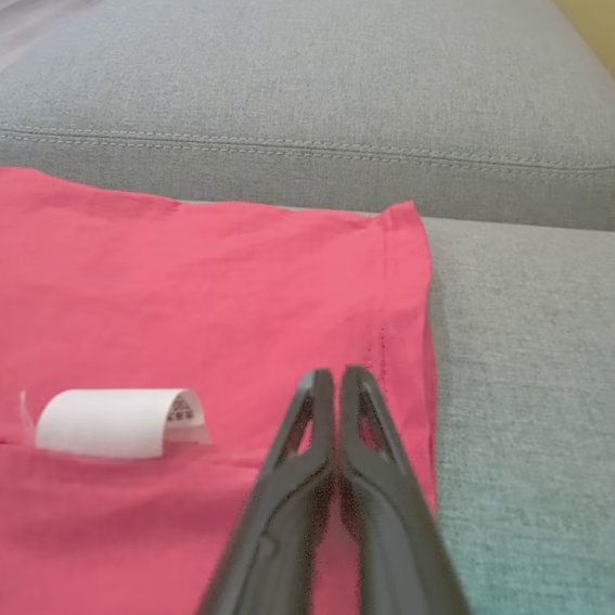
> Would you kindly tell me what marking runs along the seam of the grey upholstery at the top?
A double row of stitching
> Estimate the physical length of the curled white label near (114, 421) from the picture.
3.5 cm.
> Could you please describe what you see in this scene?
A piece of pinkish-red fabric with a curled white tag lies on a grey upholstered surface that looks like a sofa. The two dark fingers of a gripper reach in from the bottom of the view. A padded grey section with a stitched seam runs across the top.
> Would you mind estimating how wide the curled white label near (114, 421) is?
1.4 cm.
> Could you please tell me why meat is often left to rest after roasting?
Resting lets the juices settle back into the meat, so less is lost when it is carved.
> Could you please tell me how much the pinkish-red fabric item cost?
I'm afraid I can't tell its price from the photo.
